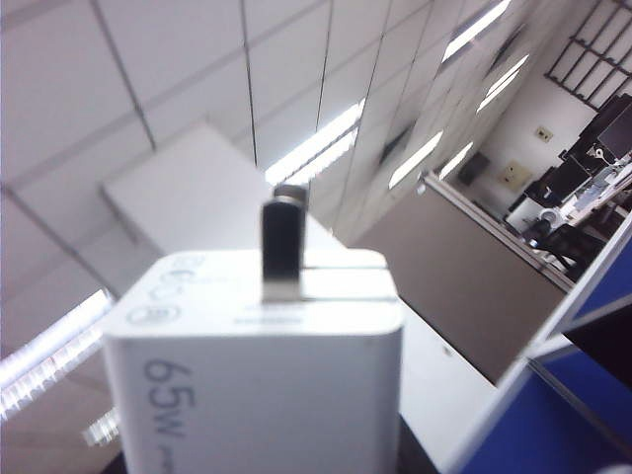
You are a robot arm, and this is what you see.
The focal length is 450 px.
Please determine whether the spot at pixel (591,134) is closer to the camera than the spot at pixel (214,80). (Y/N)
N.
Please tell me the depth of the spot at pixel (399,155) as seen from the camera. Measure in m.
5.19
What's the distance to the spot at pixel (11,457) from the camera position in m?
3.33
So how far away from us is the spot at pixel (533,174) in this picture in m?
5.89
is the spot at pixel (438,133) further away than 14 metres from cam
(Y/N)
N.
